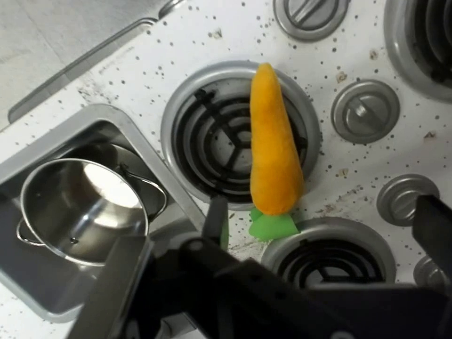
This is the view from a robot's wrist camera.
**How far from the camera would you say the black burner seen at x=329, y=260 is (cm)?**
34.5 cm

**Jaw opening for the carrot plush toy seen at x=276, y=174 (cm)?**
3.4 cm

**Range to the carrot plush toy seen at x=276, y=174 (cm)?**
25.9 cm

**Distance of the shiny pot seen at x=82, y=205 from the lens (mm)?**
416 mm

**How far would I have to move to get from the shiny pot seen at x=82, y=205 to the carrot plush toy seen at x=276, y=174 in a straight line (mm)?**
279 mm

